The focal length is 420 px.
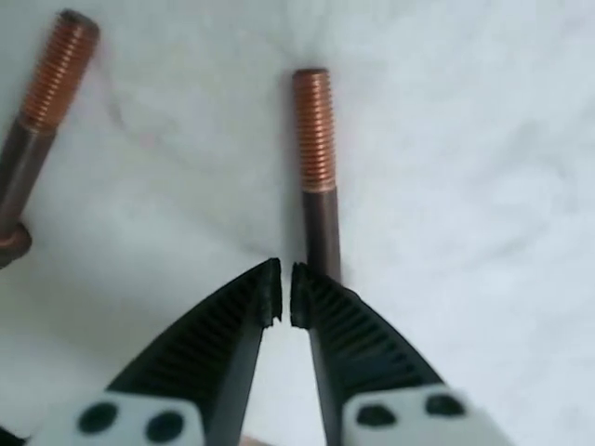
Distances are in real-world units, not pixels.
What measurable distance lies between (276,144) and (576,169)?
82 mm

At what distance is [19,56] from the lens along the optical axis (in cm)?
10.7

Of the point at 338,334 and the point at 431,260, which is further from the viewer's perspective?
the point at 431,260

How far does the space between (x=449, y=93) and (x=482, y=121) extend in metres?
0.012

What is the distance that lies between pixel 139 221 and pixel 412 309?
0.089 meters

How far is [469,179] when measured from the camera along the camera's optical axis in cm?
11.7

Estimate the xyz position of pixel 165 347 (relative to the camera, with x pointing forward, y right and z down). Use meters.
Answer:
(0.095, -0.032, 0.028)

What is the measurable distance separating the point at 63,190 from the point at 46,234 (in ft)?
0.056

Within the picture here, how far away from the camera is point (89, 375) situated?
0.149 m

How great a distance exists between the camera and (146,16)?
10.3 centimetres

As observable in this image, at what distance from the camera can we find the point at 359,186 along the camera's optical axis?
0.119 metres

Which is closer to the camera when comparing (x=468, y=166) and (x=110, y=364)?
(x=468, y=166)

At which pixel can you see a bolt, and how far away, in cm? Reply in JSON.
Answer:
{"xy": [313, 150], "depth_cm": 11.2}

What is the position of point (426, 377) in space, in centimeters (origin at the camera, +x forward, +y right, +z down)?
(8.6, 2.5, 3.2)

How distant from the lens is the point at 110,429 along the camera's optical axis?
72 mm

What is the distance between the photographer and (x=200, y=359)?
3.63 inches

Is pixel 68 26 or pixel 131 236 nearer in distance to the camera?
pixel 68 26

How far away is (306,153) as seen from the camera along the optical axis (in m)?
0.113
